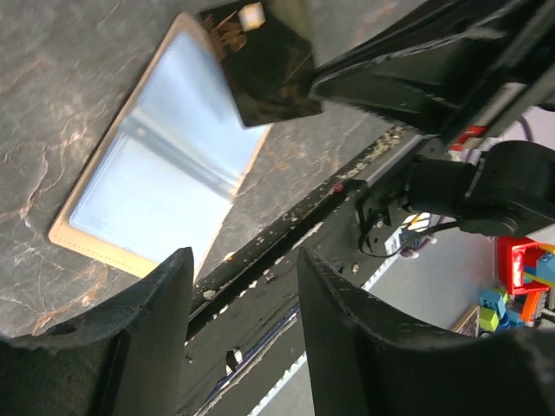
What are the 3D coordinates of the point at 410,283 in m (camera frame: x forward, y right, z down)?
(0.523, 0.180, 0.103)

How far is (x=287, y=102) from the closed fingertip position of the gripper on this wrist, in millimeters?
110

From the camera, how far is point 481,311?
29.43 inches

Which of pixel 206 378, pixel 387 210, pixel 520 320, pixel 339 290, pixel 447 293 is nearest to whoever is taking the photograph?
pixel 339 290

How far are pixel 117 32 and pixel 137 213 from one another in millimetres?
105

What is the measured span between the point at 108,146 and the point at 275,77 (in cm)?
10.3

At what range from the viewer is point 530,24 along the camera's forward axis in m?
0.170

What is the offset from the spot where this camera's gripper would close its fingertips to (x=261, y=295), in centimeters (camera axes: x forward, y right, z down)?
(17.9, -0.1, 5.8)

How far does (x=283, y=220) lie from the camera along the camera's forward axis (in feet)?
1.094

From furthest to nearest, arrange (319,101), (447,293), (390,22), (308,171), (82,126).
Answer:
(447,293)
(390,22)
(308,171)
(319,101)
(82,126)

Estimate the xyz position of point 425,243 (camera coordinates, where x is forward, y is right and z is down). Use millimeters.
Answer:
(519, 197, 47)

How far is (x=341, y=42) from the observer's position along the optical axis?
1.113 feet

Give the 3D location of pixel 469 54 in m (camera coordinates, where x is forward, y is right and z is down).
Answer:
(0.197, 0.097, -0.078)

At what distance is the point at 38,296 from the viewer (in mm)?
202

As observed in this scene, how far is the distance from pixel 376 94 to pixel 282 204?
0.132 metres

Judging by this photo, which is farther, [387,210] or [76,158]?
[387,210]

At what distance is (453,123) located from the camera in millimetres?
217

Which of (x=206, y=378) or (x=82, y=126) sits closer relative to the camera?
(x=82, y=126)

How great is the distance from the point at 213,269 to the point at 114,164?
11.7cm

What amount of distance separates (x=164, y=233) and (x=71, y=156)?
74mm

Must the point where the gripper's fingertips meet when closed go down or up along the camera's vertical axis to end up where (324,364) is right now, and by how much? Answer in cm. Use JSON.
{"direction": "down", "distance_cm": 2.1}

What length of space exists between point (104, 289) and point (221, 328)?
107mm

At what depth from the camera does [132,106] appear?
0.217 meters

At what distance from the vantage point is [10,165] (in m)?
0.182

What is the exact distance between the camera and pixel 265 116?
0.223m

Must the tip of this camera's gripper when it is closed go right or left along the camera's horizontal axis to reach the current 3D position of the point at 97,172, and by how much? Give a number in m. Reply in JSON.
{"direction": "left", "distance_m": 0.088}
